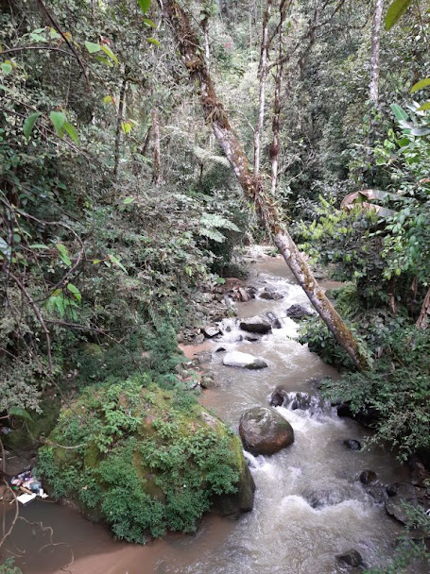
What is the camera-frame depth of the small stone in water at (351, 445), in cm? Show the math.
Edges: (342, 443), (361, 446)
Physical span across the line of sight: about 29.2 cm
Apparent span = sqrt((361 - 342)^2 + (446 - 443)^2) = 19 px
Focal length: about 370 px
Distance from the camera = focal length * physical span / apparent span = 370 * 29.2 / 19 = 568.6 cm
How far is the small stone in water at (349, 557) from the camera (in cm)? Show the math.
Edges: (336, 558), (362, 558)
Physical span across the line of sight: about 28.5 cm
Apparent span = 362 - 336 = 26 px
Distance from the camera = focal length * physical span / apparent span = 370 * 28.5 / 26 = 405.6 cm
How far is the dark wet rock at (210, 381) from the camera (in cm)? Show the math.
Edges: (200, 384), (219, 384)
Physical span across the line of sight: about 37.3 cm
Apparent span = 219 - 200 = 19 px
Distance from the camera = focal length * physical span / apparent span = 370 * 37.3 / 19 = 726.4 cm
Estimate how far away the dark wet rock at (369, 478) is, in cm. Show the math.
Edges: (359, 477), (377, 477)
Physical span across the line of sight: about 25.8 cm
Apparent span = 377 - 359 = 18 px
Distance from the camera = focal length * physical span / apparent span = 370 * 25.8 / 18 = 530.3 cm
